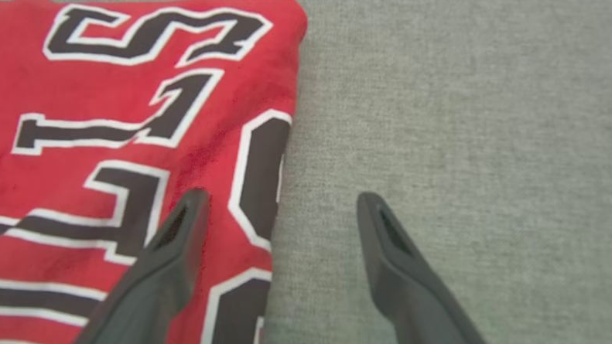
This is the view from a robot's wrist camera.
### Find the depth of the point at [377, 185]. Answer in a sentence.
The point at [377, 185] appears at a camera distance of 12 cm.

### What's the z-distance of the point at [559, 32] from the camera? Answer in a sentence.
The range from the camera to the point at [559, 32] is 15 cm.

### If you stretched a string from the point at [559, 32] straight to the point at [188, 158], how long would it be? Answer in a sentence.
In the real scene, the point at [559, 32] and the point at [188, 158] are separated by 15 cm, point to point.

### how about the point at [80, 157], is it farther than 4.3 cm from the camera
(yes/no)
Yes.

